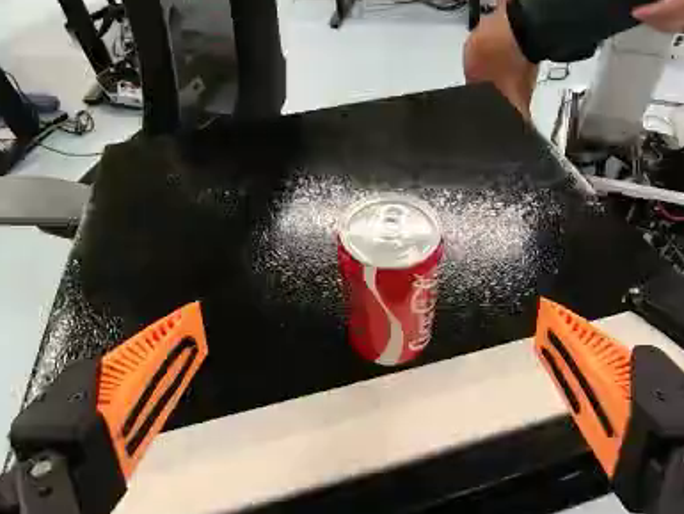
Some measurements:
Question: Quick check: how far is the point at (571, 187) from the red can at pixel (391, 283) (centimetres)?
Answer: 25.5 centimetres

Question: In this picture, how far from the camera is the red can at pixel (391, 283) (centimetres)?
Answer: 21.4 centimetres

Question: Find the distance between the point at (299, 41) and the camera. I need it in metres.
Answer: 2.569 metres

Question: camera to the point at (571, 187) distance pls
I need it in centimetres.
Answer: 37.2 centimetres

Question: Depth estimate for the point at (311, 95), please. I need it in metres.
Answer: 2.127 metres

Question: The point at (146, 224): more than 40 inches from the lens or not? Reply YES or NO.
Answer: NO

